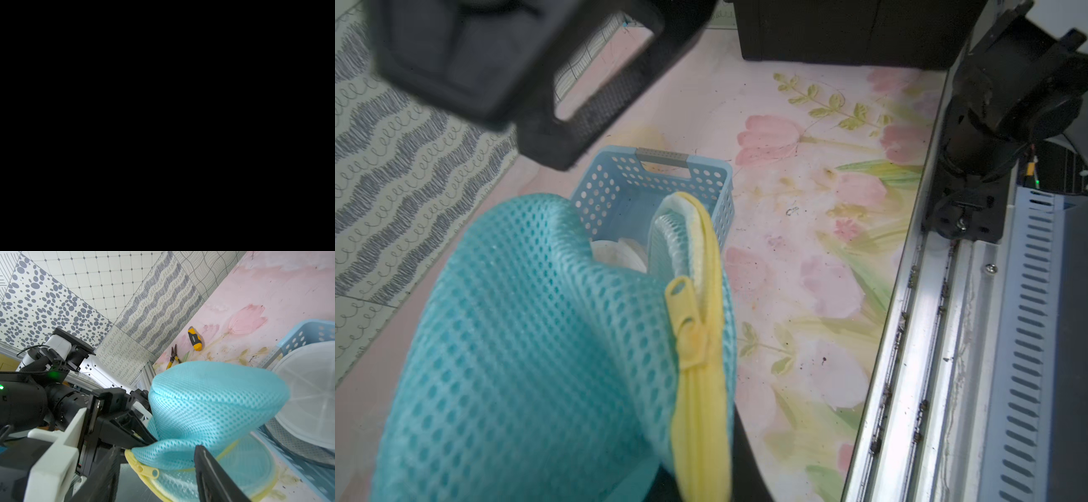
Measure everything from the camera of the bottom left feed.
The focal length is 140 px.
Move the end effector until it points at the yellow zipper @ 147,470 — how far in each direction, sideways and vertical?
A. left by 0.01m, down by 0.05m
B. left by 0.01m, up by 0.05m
A
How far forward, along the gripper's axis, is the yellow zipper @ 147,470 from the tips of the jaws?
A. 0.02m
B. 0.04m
A
